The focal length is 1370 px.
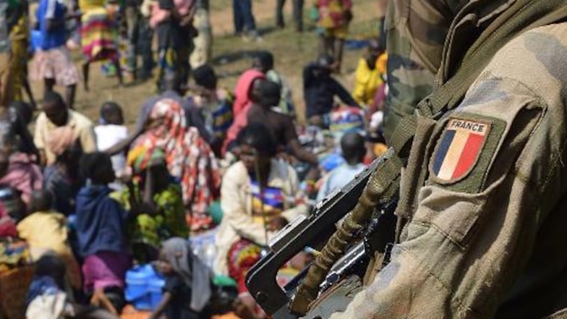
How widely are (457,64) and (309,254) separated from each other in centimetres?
498

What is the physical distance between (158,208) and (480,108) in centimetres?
659

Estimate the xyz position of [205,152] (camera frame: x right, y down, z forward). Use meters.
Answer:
(-0.56, -0.05, 9.80)

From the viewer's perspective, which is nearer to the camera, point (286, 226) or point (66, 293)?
point (286, 226)

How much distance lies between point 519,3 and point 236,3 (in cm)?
1554

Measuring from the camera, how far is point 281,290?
8.72 feet

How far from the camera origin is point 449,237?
2.04 m

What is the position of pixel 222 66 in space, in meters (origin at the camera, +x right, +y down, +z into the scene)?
(-0.72, -1.09, 16.04)

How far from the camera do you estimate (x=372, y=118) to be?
10.7 m

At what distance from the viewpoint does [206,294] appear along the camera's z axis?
7.48m

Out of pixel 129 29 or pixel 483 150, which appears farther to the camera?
pixel 129 29

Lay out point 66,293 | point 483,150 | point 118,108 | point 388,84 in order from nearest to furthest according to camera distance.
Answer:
1. point 483,150
2. point 388,84
3. point 66,293
4. point 118,108

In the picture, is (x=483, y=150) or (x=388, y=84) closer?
(x=483, y=150)

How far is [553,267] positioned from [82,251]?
247 inches

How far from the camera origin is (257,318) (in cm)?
769

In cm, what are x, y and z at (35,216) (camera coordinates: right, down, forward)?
(-152, 35, 840)

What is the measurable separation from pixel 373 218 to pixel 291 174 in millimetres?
6011

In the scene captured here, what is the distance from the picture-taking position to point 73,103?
1400 cm

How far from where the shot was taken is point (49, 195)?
8.55 m

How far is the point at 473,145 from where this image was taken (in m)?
2.02

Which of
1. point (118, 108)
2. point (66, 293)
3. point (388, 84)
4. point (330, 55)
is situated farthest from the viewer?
point (330, 55)

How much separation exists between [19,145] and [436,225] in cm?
809

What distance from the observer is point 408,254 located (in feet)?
6.82
